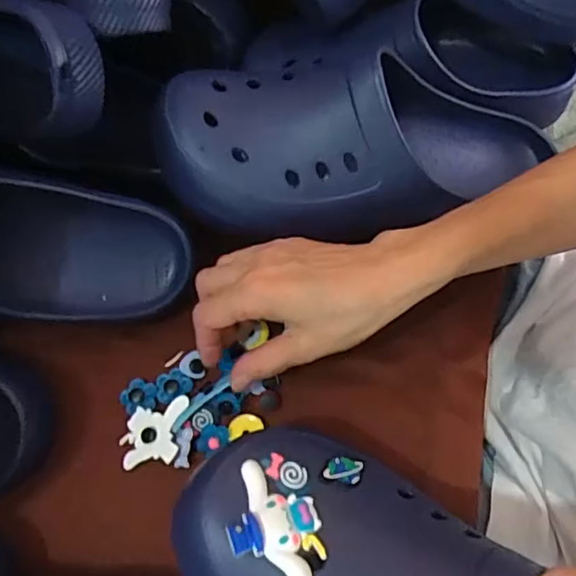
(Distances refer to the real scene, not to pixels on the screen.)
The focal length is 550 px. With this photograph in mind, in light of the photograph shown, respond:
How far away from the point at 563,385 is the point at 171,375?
0.28 m

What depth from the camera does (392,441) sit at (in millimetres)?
360

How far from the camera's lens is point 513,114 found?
41.9cm

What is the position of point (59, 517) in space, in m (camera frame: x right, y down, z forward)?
(-0.148, 0.148, 0.363)

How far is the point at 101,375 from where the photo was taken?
1.325 ft

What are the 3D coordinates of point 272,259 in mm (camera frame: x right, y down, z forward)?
(-9, -17, 322)

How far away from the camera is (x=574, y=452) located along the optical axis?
1.222ft

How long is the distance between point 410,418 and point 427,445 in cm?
2.0

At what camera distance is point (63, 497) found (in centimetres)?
36.9

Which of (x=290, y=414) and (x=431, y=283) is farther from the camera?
(x=290, y=414)

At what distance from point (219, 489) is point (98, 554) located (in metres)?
0.14

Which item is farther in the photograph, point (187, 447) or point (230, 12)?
point (230, 12)

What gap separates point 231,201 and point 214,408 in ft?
0.46

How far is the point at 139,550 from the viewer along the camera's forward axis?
0.35m

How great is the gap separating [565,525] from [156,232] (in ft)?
1.11

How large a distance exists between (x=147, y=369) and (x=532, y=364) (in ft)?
0.95

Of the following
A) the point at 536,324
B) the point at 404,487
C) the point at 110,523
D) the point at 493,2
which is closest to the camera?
the point at 404,487

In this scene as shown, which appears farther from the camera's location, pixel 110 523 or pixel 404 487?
pixel 110 523

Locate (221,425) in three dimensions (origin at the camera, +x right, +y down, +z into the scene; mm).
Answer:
(-44, 91, 371)

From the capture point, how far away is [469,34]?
1.444 feet

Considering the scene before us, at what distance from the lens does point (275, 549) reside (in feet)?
0.82

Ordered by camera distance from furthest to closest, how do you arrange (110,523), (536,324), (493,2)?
1. (536,324)
2. (493,2)
3. (110,523)

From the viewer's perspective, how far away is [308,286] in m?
0.31
